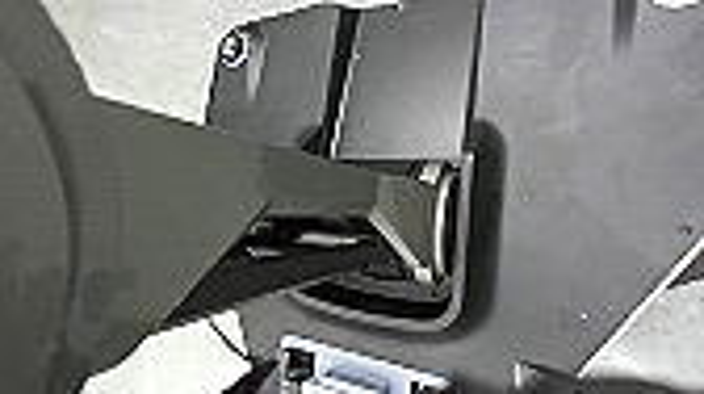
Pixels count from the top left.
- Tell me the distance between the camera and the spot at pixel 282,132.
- 0.544 m
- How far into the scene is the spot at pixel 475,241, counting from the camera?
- 0.383 m
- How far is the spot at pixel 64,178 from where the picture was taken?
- 0.089 m
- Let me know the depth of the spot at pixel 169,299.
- 0.131 m
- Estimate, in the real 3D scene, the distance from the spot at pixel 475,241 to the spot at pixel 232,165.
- 0.297 m
